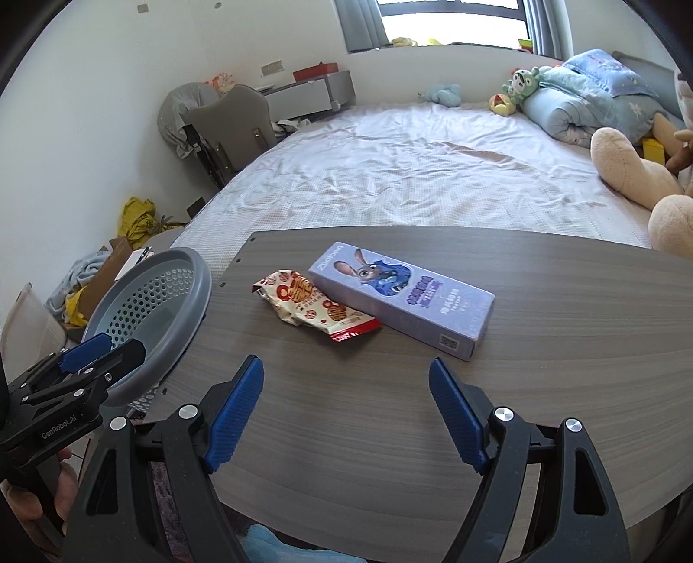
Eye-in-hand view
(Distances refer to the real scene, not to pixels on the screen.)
Between point (443, 351) and point (159, 169), how far is it?

The distance of point (159, 169) from point (443, 351) is about 176 cm.

camera to point (354, 315) distance pls

The distance from the camera to point (354, 315) is 21 cm.

What's the depth to point (313, 329)?

Point (313, 329) is at a depth of 23 cm.

Point (202, 344) further away than point (159, 169)? (yes/no)

No.

Give me the range from the camera to point (443, 351).

The depth of point (443, 351) is 18 cm.

